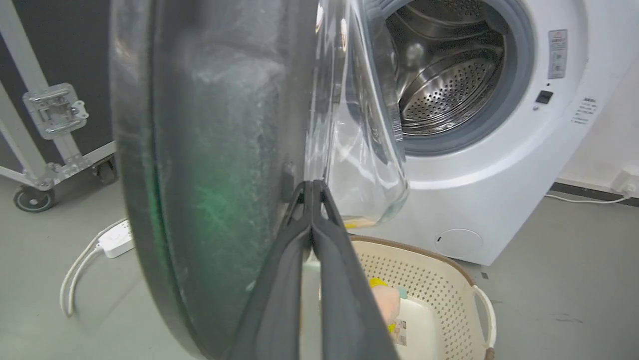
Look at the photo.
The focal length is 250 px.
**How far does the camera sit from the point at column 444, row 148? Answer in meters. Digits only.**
0.531

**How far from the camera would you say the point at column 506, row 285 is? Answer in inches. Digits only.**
25.3

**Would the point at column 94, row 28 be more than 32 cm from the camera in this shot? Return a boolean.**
true

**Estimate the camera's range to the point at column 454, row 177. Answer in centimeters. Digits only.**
55.3

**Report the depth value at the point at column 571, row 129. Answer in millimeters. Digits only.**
424

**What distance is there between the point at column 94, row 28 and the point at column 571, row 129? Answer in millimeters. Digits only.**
1205

